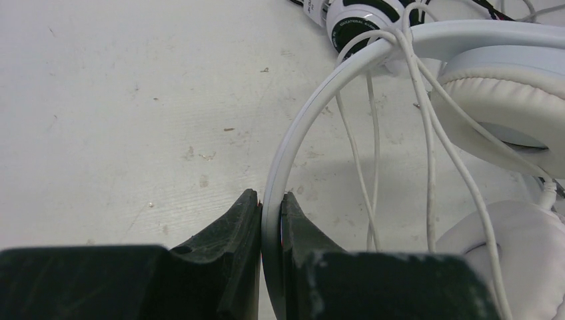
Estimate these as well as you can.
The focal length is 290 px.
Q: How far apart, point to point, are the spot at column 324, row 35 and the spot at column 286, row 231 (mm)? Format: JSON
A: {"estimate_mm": 364}
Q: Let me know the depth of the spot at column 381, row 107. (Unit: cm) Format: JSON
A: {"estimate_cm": 37.6}
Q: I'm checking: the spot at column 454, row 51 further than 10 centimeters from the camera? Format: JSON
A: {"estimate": true}
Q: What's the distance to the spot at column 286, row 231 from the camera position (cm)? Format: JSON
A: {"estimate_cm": 9.2}
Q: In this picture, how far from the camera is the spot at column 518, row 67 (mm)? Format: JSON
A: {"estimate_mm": 118}
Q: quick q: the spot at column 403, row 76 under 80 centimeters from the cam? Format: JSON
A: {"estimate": true}
